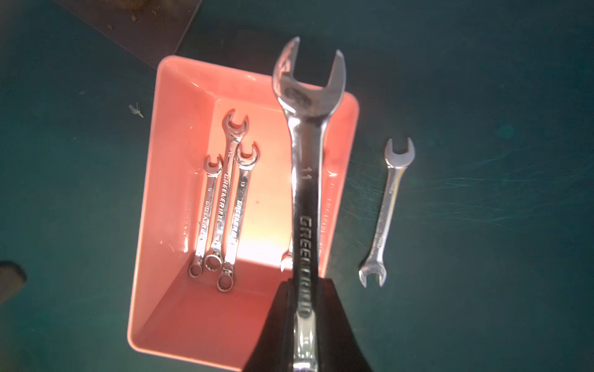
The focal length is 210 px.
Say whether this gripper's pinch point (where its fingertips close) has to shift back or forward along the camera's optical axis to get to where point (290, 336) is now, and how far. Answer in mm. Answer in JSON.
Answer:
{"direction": "back", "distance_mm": 30}

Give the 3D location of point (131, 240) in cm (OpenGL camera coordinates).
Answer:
(-20.3, -6.7, -25.9)

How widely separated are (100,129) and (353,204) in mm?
312

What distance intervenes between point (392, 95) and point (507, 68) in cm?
13.3

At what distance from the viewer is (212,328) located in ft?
0.684

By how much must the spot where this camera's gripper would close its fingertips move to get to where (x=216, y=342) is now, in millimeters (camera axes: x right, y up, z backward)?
(-79, -89, -101)

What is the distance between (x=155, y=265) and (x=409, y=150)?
0.937 ft

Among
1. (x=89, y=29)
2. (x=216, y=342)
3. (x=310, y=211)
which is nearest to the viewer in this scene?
(x=310, y=211)

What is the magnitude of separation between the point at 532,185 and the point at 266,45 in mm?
347

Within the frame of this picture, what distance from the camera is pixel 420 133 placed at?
0.794ft

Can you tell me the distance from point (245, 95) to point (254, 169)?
0.077 meters

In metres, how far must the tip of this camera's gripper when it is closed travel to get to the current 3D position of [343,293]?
0.192

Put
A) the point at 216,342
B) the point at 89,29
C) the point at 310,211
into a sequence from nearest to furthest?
1. the point at 310,211
2. the point at 216,342
3. the point at 89,29

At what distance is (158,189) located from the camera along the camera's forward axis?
0.177m

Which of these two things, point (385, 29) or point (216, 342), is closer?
point (216, 342)

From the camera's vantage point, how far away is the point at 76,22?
0.233 meters

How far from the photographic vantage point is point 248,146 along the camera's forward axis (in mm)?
246

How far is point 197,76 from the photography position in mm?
183

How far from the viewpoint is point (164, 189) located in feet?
0.605

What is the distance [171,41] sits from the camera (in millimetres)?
234

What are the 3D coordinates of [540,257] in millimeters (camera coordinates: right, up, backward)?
(299, -86, -253)

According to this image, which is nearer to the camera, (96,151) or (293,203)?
(293,203)

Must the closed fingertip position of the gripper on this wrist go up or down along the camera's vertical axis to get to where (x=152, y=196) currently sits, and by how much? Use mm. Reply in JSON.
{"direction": "up", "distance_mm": 40}

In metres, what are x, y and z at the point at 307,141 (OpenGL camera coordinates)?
(0.005, 0.014, -0.078)

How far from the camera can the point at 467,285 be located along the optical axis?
10.14 inches

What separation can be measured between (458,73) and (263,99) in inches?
8.79
